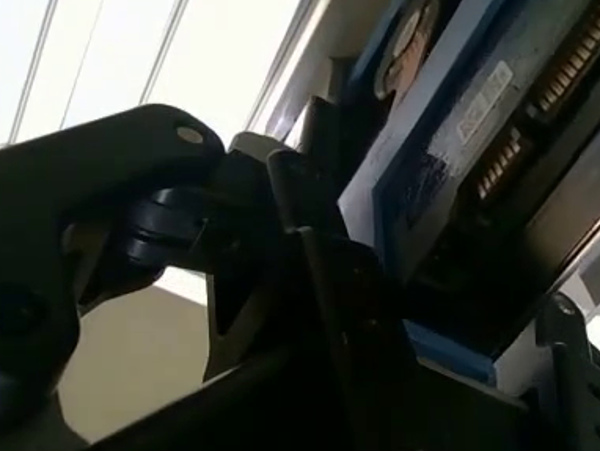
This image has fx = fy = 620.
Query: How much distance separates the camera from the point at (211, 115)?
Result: 24.6 cm
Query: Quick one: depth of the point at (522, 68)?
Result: 8.5 cm
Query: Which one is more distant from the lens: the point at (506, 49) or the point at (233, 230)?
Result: the point at (233, 230)
